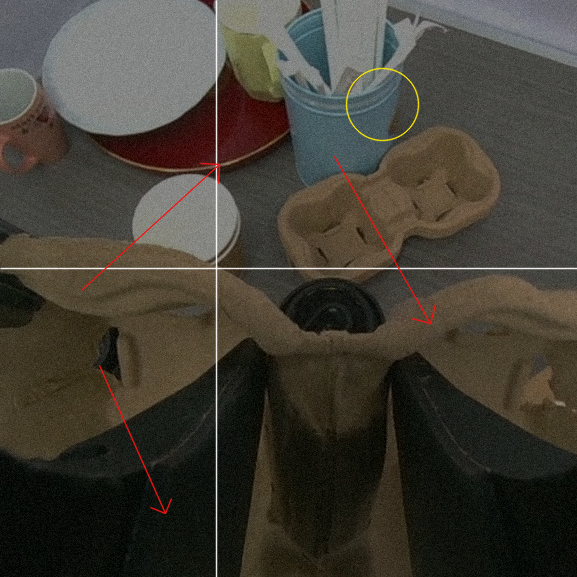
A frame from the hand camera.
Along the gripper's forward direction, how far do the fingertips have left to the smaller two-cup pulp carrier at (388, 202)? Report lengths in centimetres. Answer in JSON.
{"answer_cm": 31.2}

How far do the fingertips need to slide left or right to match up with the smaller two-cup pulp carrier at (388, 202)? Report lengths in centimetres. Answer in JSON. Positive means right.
{"right_cm": 4.9}

